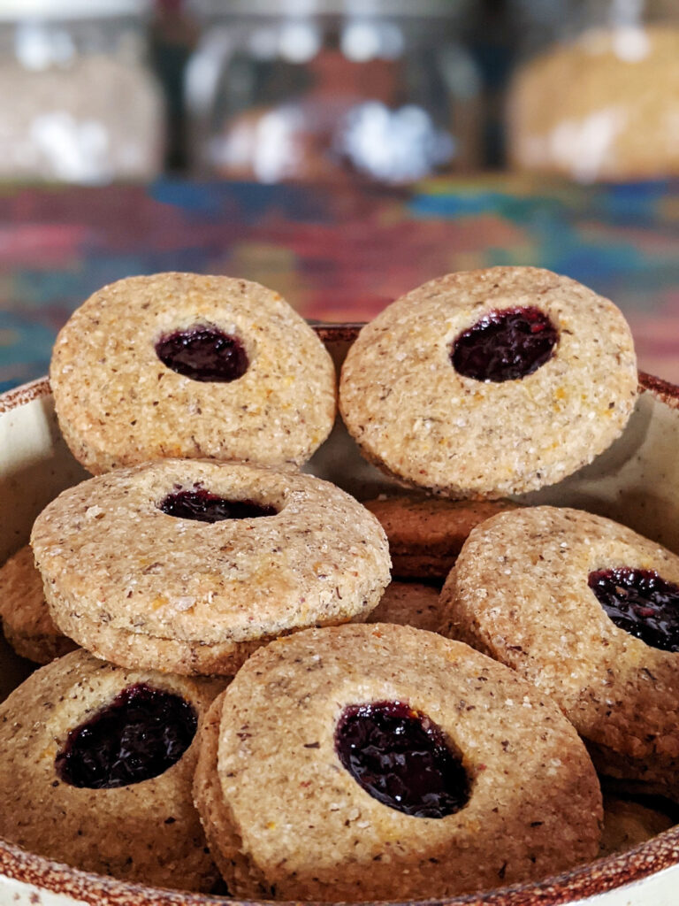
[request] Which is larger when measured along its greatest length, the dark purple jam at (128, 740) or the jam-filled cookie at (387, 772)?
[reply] The jam-filled cookie.
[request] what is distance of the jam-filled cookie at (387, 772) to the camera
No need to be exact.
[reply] Around 8 inches.
